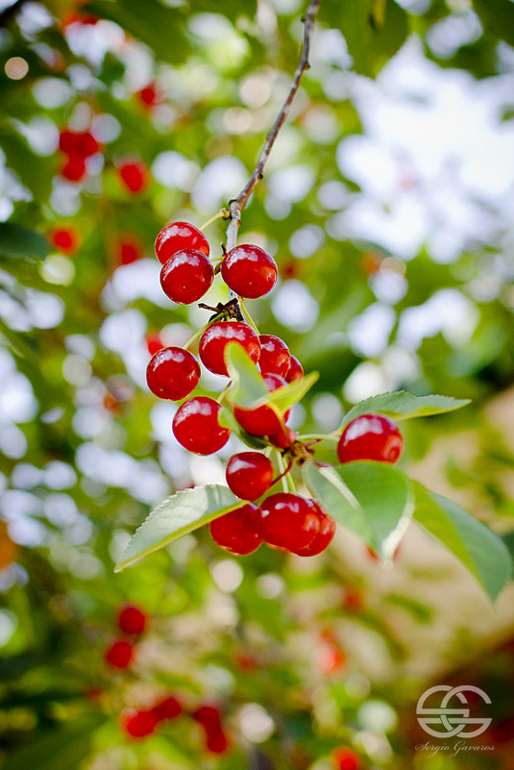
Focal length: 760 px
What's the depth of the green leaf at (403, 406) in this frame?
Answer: 214 millimeters
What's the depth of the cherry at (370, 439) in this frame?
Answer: 209 millimeters
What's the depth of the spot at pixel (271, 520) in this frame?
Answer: 217 millimeters
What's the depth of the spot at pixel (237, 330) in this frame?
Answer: 215 millimeters
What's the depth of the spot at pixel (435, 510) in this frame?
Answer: 189 millimeters
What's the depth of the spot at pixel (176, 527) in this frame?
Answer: 195 millimeters
